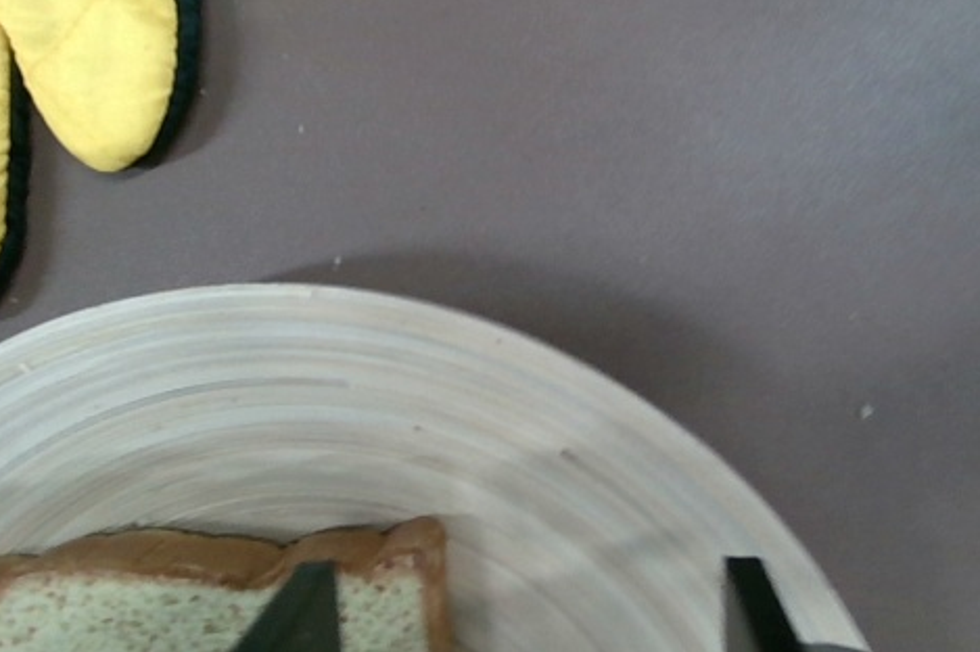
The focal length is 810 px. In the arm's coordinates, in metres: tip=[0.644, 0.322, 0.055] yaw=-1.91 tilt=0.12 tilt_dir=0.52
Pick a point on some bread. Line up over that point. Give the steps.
Bread: pixel (74, 623)
Where the gripper would land: (547, 539)
Gap right in the image ≈ -0.111 m
Gap up in the image ≈ -0.018 m
Image right, in the arm's axes = (cos(yaw), sin(yaw)) = (cos(-1.91), sin(-1.91)) = (-0.333, -0.943)
Image up, in the arm's axes = (-sin(yaw), cos(yaw)) = (0.943, -0.333)
Move = gap right × image right + gap up × image up = -0.111 × (-0.333, -0.943) + (-0.018) × (0.943, -0.333) = (0.020, 0.111) m
Goal = tip + move = (0.644, 0.322) + (0.020, 0.111) = (0.664, 0.433) m
Length of the move = √(0.020² + 0.111²) = 0.113 m
Already lined up (within 0.02 m)? 0.113 ≥ 0.02, so no
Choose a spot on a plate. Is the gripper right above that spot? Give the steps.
Plate: pixel (278, 412)
Where the gripper would land: (547, 539)
Gap right in the image ≈ -0.062 m
Gap up in the image ≈ 0.031 m
Image right, in the arm's axes = (cos(yaw), sin(yaw)) = (cos(-1.91), sin(-1.91)) = (-0.333, -0.943)
Image up, in the arm's axes = (-sin(yaw), cos(yaw)) = (0.943, -0.333)
Move = gap right × image right + gap up × image up = -0.062 × (-0.333, -0.943) + 0.031 × (0.943, -0.333) = (0.050, 0.048) m
Goal = tip + move = (0.644, 0.322) + (0.050, 0.048) = (0.694, 0.370) m
Length of the move = √(0.050² + 0.048²) = 0.069 m
Lined up (within 0.02 m)? 0.069 ≥ 0.02, so no
